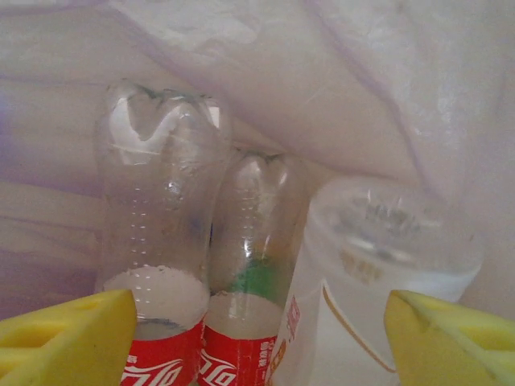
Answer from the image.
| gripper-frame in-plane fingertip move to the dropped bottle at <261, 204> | right: 1 millimetre and down: 30 millimetres |
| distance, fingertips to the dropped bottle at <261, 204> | 121 millimetres |
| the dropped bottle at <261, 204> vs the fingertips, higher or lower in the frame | higher |
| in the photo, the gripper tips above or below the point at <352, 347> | above |
